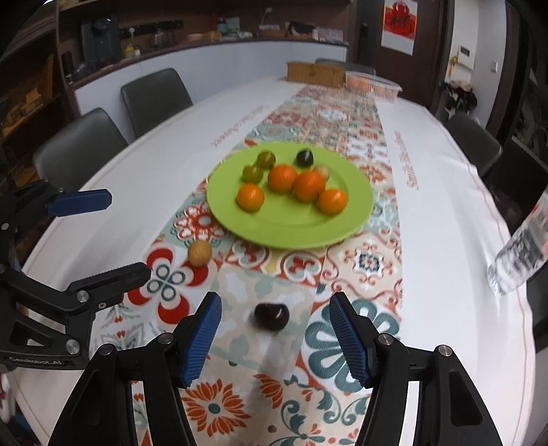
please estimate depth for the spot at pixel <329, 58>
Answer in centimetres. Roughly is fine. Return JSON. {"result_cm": 141}
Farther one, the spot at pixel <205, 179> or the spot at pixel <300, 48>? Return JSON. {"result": "spot at pixel <300, 48>"}
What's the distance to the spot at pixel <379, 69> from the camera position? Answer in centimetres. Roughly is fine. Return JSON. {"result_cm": 162}
